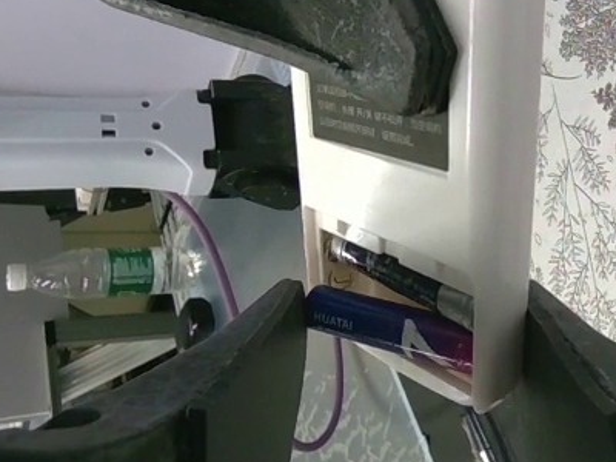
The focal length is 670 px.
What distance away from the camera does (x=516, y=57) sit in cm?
9.8

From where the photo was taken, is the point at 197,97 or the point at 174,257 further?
the point at 174,257

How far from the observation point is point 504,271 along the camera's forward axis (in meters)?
0.113

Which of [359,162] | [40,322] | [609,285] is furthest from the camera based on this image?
[40,322]

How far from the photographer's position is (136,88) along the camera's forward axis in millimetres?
833

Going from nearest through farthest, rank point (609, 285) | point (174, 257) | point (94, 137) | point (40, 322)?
1. point (609, 285)
2. point (94, 137)
3. point (174, 257)
4. point (40, 322)

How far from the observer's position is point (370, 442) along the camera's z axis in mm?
565

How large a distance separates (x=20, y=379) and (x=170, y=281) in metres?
1.602

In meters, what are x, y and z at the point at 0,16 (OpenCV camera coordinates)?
(-0.303, -0.216, 0.711)

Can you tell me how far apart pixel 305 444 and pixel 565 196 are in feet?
1.231

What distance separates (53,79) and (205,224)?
0.261m

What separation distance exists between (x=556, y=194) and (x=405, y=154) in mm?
302

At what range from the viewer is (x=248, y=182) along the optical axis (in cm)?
48.7

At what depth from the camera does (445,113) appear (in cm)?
10.4

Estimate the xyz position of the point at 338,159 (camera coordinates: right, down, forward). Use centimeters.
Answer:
(0.6, -1.4, 13.0)

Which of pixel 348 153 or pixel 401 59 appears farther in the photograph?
pixel 348 153

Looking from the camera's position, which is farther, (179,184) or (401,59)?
(179,184)

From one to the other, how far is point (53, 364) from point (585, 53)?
2334mm

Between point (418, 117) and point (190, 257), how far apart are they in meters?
0.882

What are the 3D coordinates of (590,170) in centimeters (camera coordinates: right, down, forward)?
(16.2, -3.5, 36.3)

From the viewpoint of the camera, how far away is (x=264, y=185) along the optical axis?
48.8cm

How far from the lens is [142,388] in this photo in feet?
0.295

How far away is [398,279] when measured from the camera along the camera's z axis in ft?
0.431
